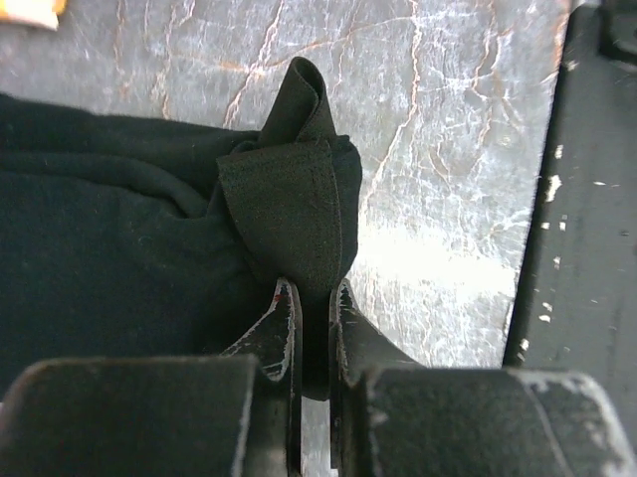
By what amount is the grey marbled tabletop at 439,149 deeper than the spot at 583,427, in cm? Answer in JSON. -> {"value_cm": 14.5}
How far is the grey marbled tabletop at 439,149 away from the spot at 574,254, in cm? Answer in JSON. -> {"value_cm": 7.6}
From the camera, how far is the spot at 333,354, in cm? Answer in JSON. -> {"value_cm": 8.2}
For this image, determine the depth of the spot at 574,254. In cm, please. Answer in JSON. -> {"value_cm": 17.2}
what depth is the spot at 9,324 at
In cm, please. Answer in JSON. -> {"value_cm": 14.1}
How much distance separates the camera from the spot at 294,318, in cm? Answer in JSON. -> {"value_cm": 10.3}
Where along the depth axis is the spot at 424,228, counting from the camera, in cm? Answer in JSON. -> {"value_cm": 17.0}
